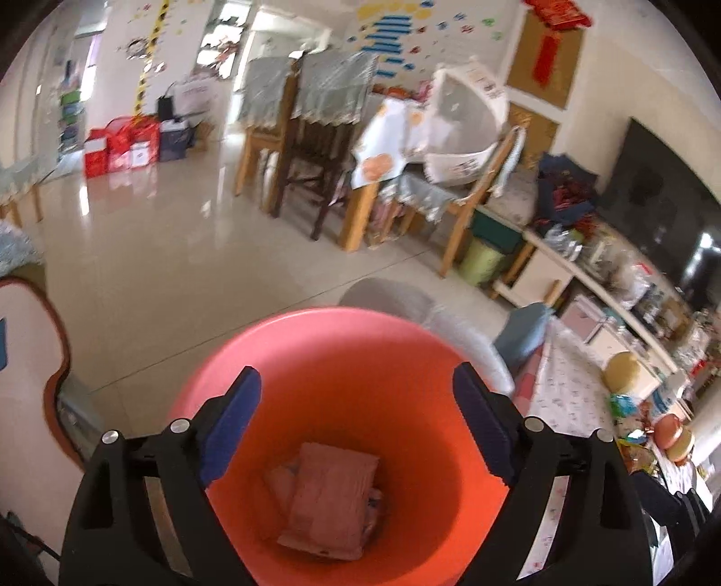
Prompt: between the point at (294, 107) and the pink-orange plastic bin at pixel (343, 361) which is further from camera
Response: the point at (294, 107)

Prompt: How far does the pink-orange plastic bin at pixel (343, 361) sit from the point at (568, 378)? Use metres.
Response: roughly 0.349 metres

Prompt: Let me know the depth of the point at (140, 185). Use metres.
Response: roughly 1.472 metres

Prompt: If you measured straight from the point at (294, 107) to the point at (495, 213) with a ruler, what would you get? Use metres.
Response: roughly 1.171 metres

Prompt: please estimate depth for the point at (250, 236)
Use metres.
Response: roughly 1.271 metres

